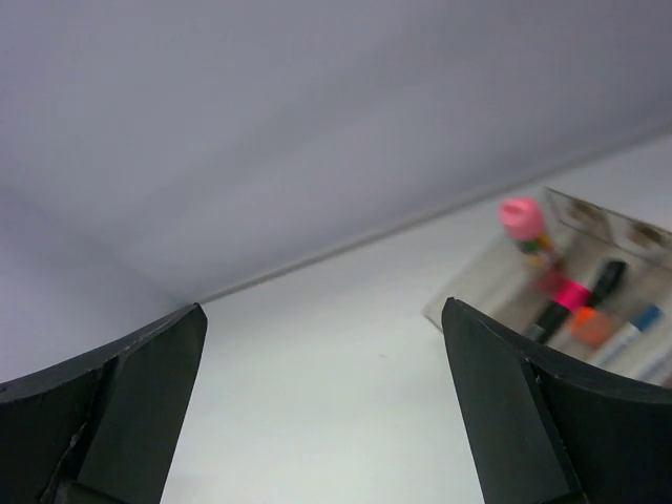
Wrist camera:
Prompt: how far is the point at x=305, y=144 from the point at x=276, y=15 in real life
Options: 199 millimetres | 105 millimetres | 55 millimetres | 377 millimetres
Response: 199 millimetres

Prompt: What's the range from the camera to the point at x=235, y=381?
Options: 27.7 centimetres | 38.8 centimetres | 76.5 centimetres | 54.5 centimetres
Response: 76.5 centimetres

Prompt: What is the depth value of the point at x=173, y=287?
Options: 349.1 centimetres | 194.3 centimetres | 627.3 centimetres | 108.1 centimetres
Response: 108.1 centimetres

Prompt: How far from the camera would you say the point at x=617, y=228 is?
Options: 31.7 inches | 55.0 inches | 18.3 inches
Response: 18.3 inches

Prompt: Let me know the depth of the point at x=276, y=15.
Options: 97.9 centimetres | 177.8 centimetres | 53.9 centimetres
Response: 53.9 centimetres

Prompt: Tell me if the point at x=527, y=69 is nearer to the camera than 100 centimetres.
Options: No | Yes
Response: Yes

